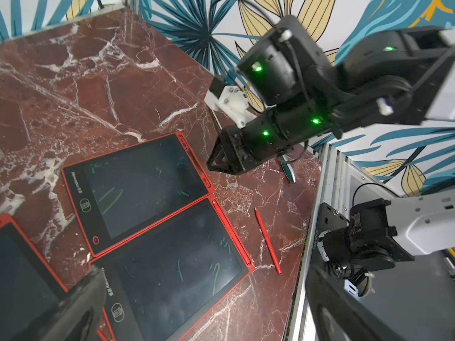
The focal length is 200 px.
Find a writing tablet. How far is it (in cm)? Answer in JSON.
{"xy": [172, 272], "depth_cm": 30.6}
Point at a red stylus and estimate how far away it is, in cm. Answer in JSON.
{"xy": [258, 216], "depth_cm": 40.8}
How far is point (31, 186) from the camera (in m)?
0.297
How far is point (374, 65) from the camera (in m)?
0.173
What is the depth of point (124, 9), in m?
0.582
